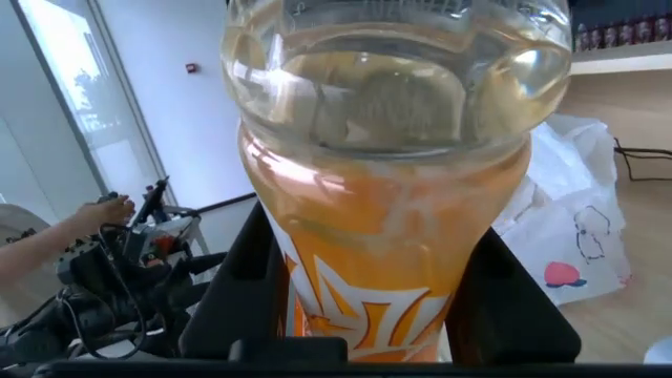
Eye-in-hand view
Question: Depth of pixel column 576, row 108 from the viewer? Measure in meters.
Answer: 0.653 m

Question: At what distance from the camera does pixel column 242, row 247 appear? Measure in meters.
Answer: 0.091 m

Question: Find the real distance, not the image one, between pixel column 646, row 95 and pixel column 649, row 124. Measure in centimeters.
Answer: 4.7 cm

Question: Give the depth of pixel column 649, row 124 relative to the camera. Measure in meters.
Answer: 0.546 m

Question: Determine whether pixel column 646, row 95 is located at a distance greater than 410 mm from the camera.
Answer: Yep

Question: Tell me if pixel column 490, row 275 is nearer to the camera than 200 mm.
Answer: Yep

